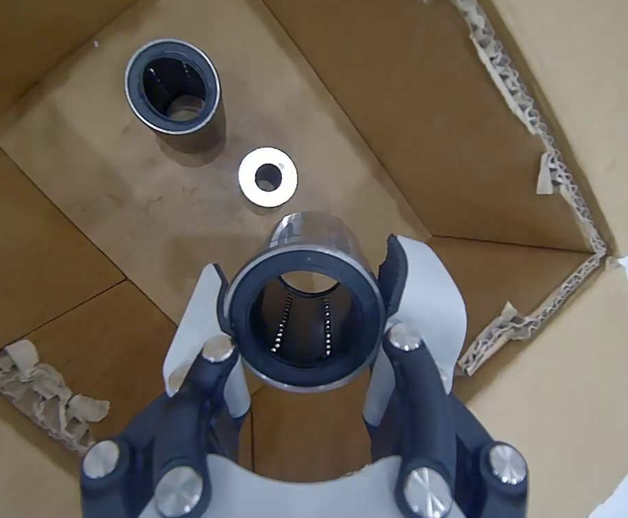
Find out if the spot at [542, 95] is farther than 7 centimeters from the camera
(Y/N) Y.
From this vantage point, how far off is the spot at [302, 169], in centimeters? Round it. Approx. 27 centimeters.
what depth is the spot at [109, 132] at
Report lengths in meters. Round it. Approx. 0.24 meters.
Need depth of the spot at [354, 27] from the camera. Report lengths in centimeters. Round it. Approx. 18 centimeters.
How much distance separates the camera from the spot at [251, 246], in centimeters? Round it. Approx. 27 centimeters.
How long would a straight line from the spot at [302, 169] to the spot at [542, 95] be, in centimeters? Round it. Approx. 17 centimeters.
